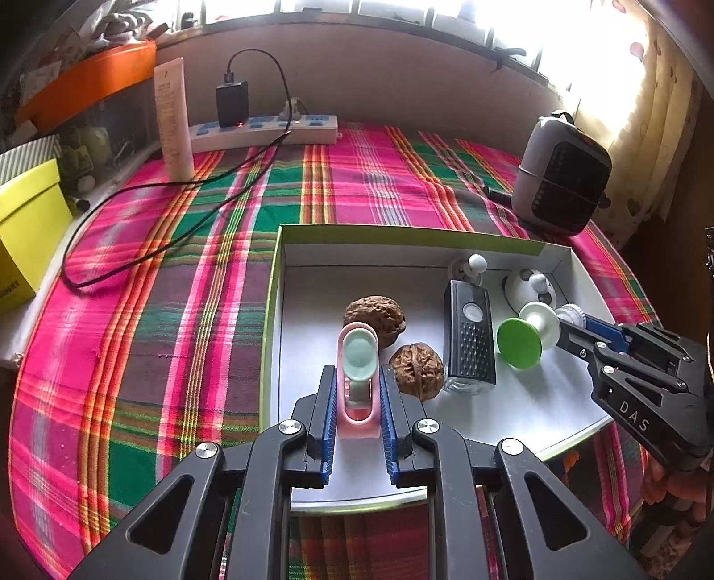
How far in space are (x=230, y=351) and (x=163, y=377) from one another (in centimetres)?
4.6

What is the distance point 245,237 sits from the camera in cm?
19.2

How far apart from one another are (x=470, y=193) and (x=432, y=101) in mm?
301

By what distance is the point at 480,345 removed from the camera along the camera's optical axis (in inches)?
5.20

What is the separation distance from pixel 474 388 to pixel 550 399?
71 millimetres

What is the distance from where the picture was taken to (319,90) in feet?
1.249

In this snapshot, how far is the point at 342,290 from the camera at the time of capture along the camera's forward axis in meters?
0.172

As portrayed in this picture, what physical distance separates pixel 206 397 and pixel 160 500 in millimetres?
86

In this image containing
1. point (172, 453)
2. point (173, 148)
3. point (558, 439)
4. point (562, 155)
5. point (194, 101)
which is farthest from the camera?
point (194, 101)

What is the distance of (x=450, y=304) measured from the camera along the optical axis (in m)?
0.148

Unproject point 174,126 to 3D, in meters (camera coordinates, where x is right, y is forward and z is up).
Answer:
(-0.188, 0.192, 0.182)

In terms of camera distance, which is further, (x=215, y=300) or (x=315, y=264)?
(x=315, y=264)

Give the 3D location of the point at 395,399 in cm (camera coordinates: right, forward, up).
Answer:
(1.3, 9.2, -3.4)

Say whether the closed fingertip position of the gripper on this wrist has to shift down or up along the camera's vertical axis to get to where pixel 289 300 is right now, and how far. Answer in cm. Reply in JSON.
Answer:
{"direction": "up", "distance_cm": 3.6}

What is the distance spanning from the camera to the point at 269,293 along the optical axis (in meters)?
0.121

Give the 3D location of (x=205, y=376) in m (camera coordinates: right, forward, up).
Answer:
(-0.082, 0.129, -0.039)

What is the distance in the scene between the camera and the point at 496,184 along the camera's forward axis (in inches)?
12.79

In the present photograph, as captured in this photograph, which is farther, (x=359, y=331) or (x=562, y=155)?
(x=562, y=155)

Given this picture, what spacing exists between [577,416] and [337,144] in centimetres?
39.5

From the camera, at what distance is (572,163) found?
192 mm

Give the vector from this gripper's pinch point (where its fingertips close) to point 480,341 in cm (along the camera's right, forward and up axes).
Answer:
(6.5, 0.4, 1.5)

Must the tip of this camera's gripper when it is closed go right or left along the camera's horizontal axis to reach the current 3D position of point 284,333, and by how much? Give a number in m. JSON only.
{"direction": "left", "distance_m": 0.040}

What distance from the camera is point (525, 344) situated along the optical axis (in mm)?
136

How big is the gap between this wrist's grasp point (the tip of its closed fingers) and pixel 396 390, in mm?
37

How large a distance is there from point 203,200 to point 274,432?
0.777 ft

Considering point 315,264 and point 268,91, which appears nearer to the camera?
point 315,264

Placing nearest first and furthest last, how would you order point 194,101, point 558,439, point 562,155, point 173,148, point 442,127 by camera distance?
1. point 558,439
2. point 562,155
3. point 173,148
4. point 194,101
5. point 442,127
